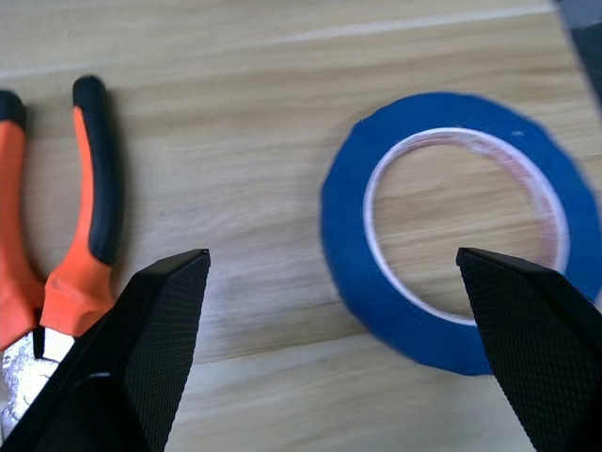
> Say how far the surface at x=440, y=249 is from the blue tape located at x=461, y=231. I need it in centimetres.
1.4
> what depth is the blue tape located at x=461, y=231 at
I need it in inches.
6.6
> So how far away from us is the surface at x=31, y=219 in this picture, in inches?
6.1
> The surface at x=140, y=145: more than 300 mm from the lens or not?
no
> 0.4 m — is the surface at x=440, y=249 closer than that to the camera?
yes
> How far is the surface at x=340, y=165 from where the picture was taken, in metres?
0.165
